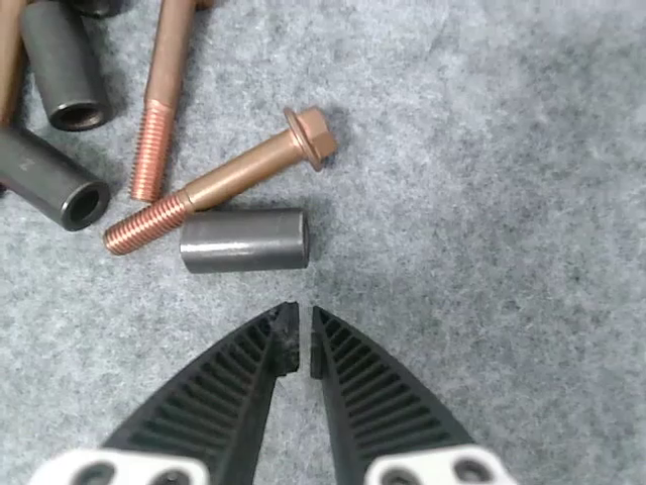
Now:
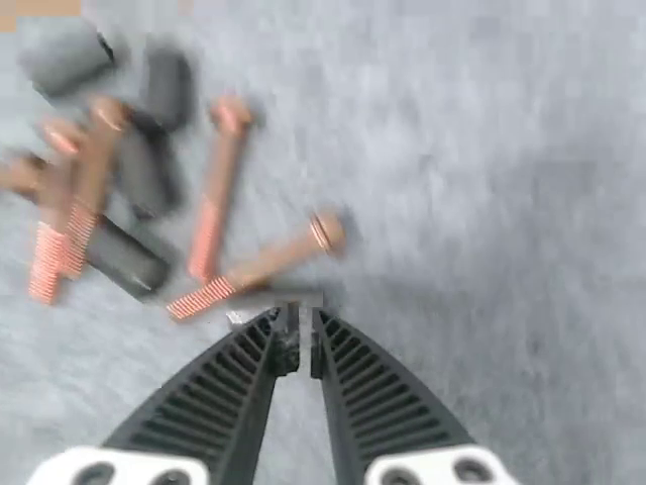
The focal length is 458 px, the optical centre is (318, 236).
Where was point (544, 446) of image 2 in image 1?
[580, 390]
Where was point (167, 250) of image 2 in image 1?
[102, 164]
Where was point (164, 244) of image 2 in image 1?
[98, 155]
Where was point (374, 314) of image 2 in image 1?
[373, 239]
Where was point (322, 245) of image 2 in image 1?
[304, 153]
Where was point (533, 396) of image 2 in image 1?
[568, 332]
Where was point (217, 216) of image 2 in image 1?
[163, 116]
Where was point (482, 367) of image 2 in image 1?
[507, 299]
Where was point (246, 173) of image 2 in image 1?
[201, 58]
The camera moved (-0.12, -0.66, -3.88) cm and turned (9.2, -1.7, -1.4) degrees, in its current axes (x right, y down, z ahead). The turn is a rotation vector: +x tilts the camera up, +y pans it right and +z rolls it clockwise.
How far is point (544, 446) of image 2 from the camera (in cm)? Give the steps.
Match in image 1: (580, 390)
Lens distortion: small
Without the rotation = (580, 390) rotated by (-9.2, 1.7, 1.4) degrees = (613, 489)
Disparity in x = 613 - 544 = 69 px
Pixels from centre = 613 - 318 = 295 px
Depth = (focal length · move right - pixels from centre · move ahead) / disparity = (458 · (-0.12) - 295 · (-3.88)) / 69 = (-54.96 - (-1144.6)) / 69 = 1089.64 / 69 = 15.8 cm
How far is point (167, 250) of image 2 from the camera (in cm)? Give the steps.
Match in image 1: (102, 164)
Lens distortion: small
Without the rotation = (102, 164) rotated by (-9.2, 1.7, 1.4) degrees = (122, 234)
Disparity in x = 122 - 167 = -45 px
Pixels from centre = 122 - 318 = -196 px
Depth = (focal length · move right - pixels from centre · move ahead) / disparity = (458 · (-0.12) - (-196) · (-3.88)) / (-45) = (-54.96 - 760.48) / (-45) = -815.44 / (-45) = 18.1 cm
